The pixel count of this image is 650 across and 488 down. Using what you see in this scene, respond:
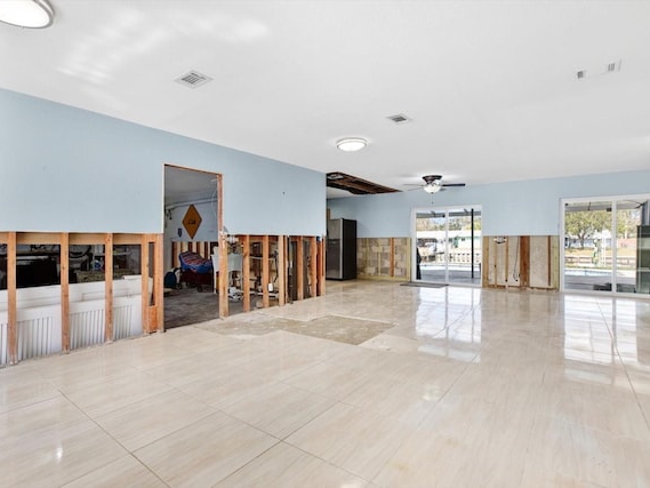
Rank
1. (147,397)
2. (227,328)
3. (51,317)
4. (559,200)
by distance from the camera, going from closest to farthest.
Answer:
(147,397) → (51,317) → (227,328) → (559,200)

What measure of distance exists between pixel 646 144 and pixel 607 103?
2.49 m

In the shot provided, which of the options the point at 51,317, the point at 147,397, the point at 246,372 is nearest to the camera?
the point at 147,397

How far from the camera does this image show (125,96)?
140 inches

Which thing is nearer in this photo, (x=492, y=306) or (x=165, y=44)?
(x=165, y=44)

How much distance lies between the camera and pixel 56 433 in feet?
6.99

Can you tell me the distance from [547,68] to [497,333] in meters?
3.07

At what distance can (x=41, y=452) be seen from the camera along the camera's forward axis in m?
1.95

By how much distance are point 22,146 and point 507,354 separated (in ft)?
17.9

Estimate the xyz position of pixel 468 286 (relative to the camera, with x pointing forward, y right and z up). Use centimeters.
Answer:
(893, 382, -113)

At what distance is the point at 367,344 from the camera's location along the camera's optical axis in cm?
393

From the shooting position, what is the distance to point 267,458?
6.15 ft

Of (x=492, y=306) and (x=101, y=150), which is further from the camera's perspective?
(x=492, y=306)

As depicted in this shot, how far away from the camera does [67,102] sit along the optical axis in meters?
3.68

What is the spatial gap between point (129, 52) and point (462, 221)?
28.8ft

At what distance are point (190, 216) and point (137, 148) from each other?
5926 mm

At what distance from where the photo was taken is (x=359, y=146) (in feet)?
17.0

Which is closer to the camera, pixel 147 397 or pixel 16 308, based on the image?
pixel 147 397

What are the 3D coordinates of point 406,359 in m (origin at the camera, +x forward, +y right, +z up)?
(3.42, 0.82, -1.17)

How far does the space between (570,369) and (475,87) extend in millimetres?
2866

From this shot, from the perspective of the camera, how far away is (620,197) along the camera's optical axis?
739cm

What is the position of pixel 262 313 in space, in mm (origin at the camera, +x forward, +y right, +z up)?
(5603, -1045, -1161)

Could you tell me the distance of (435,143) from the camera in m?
5.31
